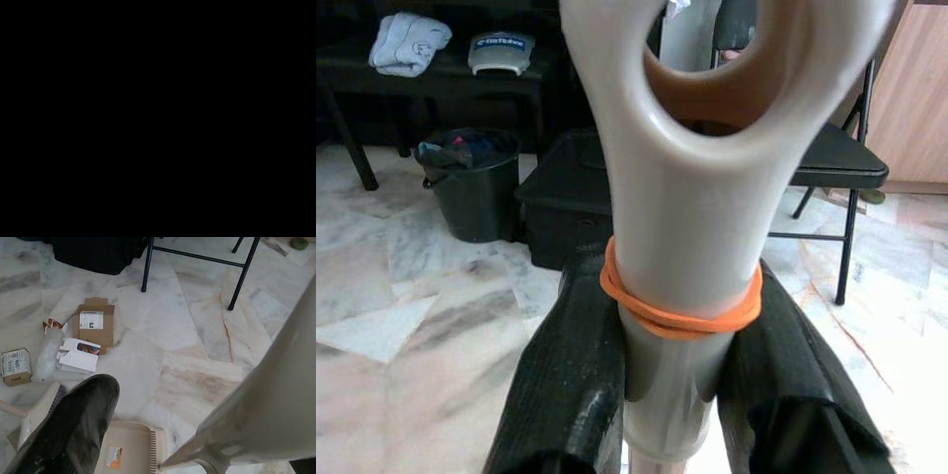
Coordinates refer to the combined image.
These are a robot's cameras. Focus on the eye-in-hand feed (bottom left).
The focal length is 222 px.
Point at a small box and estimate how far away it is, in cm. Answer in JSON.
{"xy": [16, 366], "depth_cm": 77.5}
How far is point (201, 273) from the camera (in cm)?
102.9
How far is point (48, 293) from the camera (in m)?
0.946
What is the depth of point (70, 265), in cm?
101.4
